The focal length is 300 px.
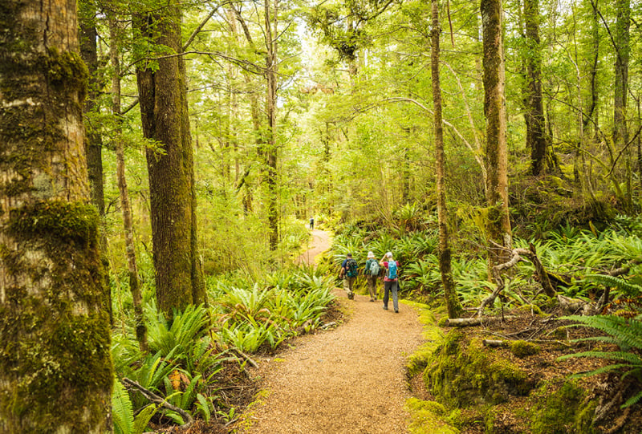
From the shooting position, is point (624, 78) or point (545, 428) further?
point (624, 78)

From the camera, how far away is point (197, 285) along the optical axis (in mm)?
5250

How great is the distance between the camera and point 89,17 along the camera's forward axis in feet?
10.0

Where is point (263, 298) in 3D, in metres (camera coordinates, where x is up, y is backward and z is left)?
(-1.91, -6.91, 1.34)

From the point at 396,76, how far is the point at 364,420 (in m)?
10.4

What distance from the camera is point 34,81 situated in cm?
143

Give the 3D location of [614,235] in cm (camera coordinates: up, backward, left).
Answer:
(-36, -580, -575)

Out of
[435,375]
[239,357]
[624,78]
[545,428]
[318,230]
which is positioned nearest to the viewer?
[545,428]

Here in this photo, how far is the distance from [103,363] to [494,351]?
336 cm

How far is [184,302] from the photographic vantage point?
5020 mm

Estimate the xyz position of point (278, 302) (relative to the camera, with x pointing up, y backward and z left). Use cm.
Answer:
(-204, -707, 101)

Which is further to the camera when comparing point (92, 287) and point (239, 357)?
point (239, 357)

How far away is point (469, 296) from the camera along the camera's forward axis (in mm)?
6812

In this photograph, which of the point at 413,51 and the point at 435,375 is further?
the point at 413,51

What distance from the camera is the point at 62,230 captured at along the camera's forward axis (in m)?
1.49

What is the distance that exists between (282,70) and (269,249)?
6.82 m

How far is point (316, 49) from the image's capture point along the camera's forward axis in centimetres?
2162

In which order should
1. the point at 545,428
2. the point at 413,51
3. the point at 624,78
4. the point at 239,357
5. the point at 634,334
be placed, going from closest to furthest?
the point at 634,334
the point at 545,428
the point at 239,357
the point at 624,78
the point at 413,51

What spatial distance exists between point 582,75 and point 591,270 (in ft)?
24.5

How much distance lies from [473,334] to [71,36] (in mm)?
4465

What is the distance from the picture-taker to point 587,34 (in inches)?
330

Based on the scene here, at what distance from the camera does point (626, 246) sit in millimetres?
4816

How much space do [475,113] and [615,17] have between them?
438 centimetres
